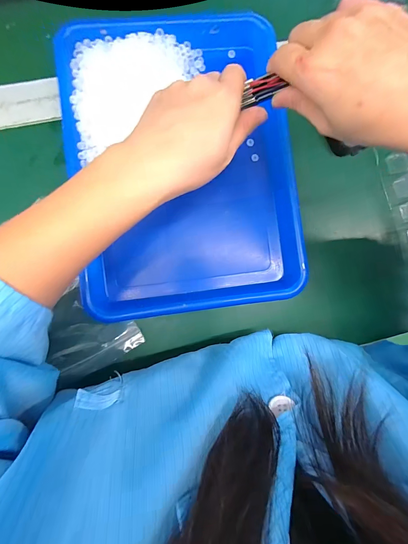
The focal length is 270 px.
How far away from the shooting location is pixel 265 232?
333 millimetres

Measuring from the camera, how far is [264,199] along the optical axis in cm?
33.1

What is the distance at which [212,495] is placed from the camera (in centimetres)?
13.7

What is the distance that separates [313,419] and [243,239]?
21.3 centimetres

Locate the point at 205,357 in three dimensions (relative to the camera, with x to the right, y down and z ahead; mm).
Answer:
(2, 77, 244)

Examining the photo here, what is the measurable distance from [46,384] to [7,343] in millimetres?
63

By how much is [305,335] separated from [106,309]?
210 mm

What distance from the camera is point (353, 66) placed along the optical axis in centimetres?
15.2

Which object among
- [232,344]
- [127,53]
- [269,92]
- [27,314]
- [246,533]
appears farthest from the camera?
[127,53]

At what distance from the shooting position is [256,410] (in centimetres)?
18.8

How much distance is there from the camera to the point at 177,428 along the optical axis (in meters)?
0.162

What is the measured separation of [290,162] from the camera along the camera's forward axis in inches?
12.16

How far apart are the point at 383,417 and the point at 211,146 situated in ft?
0.716

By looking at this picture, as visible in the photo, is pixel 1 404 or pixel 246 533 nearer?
pixel 246 533

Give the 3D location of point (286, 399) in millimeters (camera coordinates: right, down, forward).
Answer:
(63, 97, 205)

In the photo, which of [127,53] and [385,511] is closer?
[385,511]

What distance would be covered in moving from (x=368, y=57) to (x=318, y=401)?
8.64 inches

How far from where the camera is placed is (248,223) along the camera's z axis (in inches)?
13.39

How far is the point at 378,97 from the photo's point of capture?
0.502ft

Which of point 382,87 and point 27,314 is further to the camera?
point 27,314

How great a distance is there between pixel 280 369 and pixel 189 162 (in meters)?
0.188

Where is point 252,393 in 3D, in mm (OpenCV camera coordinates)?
(37, 93, 205)

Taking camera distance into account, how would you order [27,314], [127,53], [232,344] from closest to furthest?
[27,314], [232,344], [127,53]
